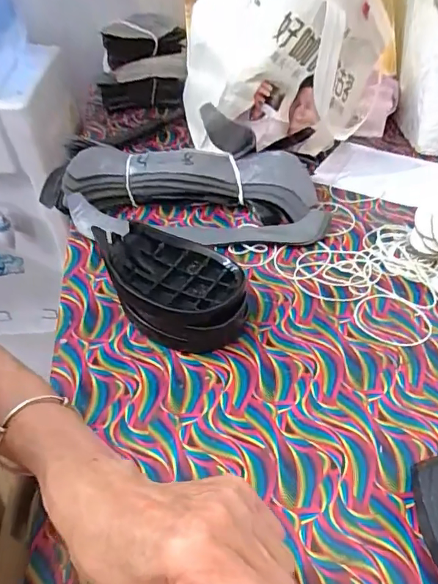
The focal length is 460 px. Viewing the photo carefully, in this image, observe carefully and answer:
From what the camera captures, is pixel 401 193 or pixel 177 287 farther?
pixel 401 193

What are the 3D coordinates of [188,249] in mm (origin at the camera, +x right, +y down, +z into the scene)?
(-26, -34, 473)

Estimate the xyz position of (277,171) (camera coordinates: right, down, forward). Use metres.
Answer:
(0.079, -0.139, 0.613)

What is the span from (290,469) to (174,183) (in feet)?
1.337

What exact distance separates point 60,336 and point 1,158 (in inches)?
13.32

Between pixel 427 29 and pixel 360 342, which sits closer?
pixel 360 342

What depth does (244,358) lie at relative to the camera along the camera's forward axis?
1.412 ft

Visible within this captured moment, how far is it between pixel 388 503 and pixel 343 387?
4.50 inches

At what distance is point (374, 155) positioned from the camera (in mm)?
747

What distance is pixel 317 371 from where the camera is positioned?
0.410 m

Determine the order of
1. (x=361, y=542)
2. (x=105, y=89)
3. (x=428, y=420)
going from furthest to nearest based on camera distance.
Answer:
(x=105, y=89), (x=428, y=420), (x=361, y=542)

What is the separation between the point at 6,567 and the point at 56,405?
0.478ft

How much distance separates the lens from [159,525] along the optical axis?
191 millimetres

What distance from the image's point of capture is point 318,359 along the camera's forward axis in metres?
0.422

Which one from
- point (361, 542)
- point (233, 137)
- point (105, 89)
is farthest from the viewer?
point (105, 89)

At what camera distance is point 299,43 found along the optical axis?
2.081 ft

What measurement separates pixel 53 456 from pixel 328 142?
626 mm

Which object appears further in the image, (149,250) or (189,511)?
(149,250)

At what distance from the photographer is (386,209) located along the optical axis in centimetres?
62.9

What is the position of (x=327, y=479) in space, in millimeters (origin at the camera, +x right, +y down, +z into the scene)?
(84, 146, 323)

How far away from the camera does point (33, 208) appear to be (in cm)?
76.0

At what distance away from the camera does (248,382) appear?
40.8 cm

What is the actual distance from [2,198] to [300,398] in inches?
22.48
